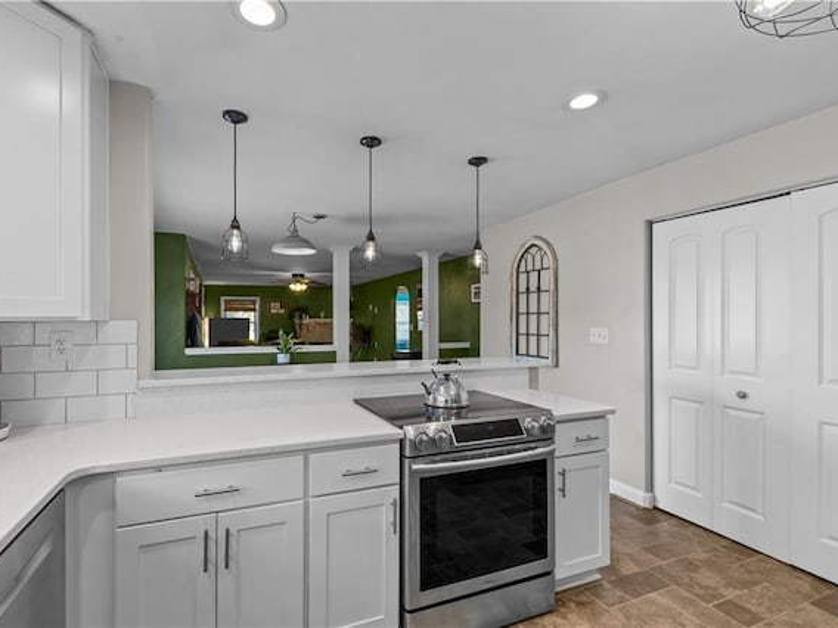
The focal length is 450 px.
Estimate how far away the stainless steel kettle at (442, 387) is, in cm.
210.9
